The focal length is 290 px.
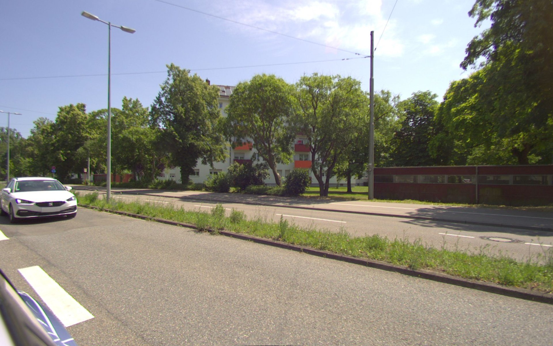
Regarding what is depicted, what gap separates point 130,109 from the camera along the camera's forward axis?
40.1 meters

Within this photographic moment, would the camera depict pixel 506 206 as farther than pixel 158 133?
No

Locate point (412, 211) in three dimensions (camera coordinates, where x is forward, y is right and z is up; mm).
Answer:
(11259, 5510, -1509)

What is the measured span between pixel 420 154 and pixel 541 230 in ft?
70.9

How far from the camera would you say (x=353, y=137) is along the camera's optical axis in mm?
18009

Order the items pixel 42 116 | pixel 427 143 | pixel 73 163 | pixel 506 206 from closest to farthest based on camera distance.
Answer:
pixel 506 206 → pixel 427 143 → pixel 73 163 → pixel 42 116

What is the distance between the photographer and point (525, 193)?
15.3 m

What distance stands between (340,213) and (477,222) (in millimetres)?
4063

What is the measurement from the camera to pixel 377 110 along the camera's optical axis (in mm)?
21397

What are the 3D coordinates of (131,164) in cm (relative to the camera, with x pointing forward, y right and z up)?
(4255, -2084, 108)

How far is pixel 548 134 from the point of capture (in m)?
21.1

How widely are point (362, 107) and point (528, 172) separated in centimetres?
950

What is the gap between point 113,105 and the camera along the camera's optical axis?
4407 centimetres

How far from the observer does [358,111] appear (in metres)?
18.9

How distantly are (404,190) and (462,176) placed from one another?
340 cm

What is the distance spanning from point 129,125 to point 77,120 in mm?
34340

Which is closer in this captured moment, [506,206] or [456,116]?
[506,206]

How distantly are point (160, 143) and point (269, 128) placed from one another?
1602cm

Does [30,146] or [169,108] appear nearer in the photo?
[169,108]

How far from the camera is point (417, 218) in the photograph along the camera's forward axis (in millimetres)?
9511

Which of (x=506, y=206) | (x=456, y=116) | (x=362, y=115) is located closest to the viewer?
(x=506, y=206)

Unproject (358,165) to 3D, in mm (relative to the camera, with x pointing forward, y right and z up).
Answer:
(31416, 9396, 732)

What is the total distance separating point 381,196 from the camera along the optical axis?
17.0 meters
